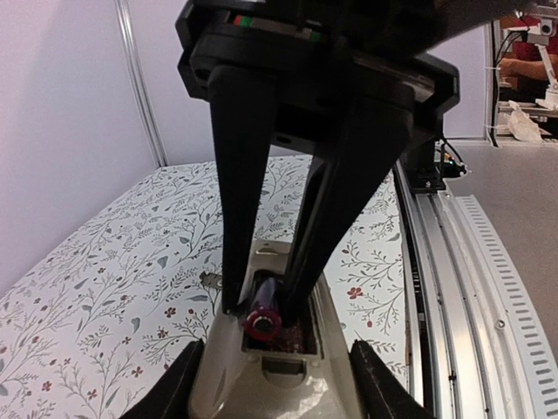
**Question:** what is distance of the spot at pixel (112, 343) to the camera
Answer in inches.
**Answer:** About 11.9 inches

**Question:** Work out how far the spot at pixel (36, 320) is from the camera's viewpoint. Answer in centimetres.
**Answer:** About 34.4 centimetres

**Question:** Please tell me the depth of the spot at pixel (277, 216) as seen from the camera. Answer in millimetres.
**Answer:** About 512 millimetres

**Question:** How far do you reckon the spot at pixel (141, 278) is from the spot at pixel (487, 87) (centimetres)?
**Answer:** About 88.1 centimetres

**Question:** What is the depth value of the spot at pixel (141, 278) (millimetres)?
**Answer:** About 413 millimetres

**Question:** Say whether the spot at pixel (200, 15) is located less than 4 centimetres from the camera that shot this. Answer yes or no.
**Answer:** No

